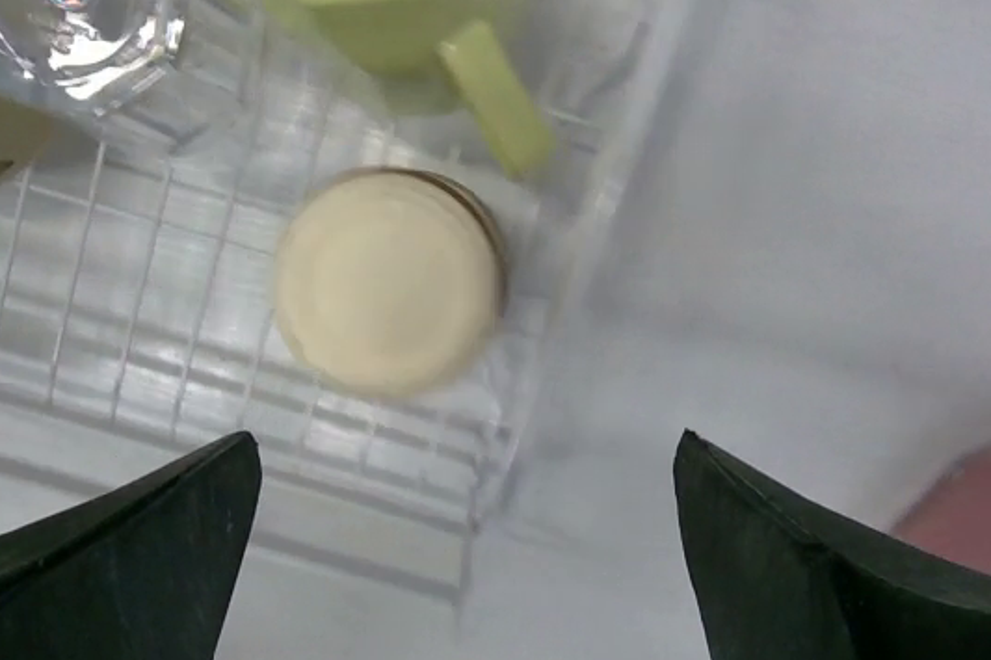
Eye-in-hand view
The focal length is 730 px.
Is the small cup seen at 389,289 narrow enough to fit in the gripper, which opens to 30 mm? Write 1 for yes and 0 for no.
0
In camera-relative terms, what left/right, up/down and forward/back movement carries the yellow-green mug seen at 413,0 to the position of the small cup seen at 389,289? Report lengths in mm.
Left: 10 mm, down: 64 mm, forward: 32 mm
